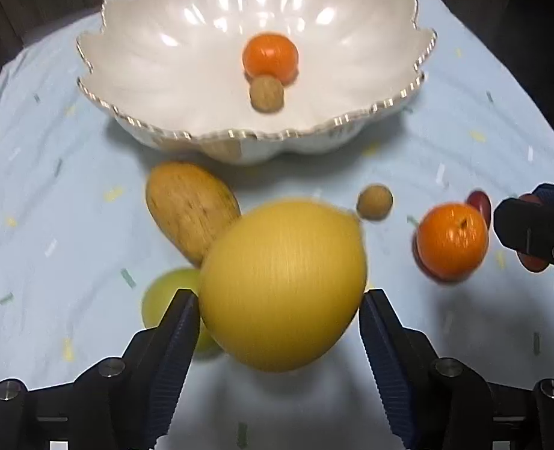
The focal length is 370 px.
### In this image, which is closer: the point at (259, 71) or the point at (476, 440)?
The point at (476, 440)

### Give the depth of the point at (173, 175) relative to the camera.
8 in

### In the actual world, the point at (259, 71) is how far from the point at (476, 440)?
11 in

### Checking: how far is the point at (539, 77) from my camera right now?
23 in

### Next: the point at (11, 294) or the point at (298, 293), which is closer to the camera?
The point at (298, 293)

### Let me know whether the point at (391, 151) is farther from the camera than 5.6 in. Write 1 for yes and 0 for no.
1

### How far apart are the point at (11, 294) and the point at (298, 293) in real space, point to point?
9 in

